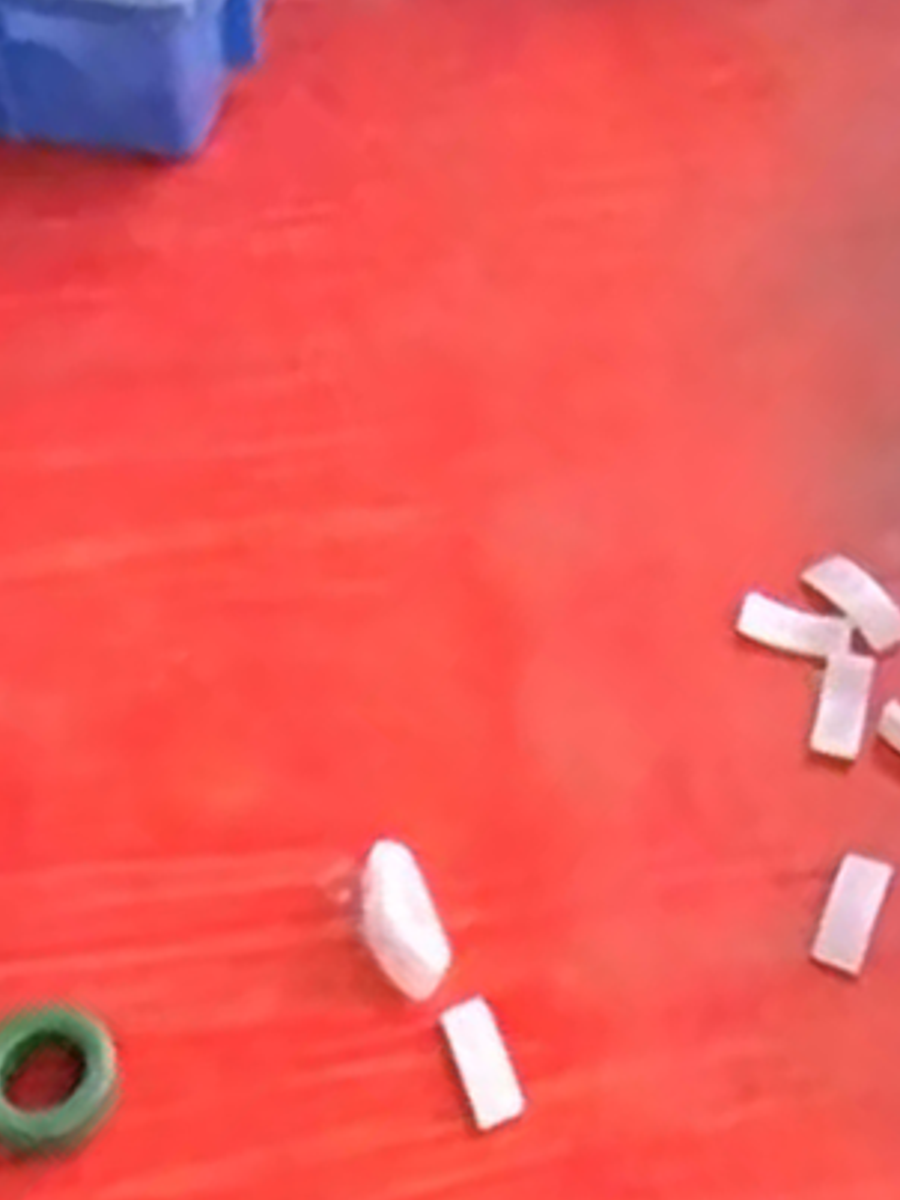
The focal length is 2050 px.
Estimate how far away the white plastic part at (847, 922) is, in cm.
50.4
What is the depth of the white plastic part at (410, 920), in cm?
49.1
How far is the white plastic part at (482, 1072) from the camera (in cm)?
47.1
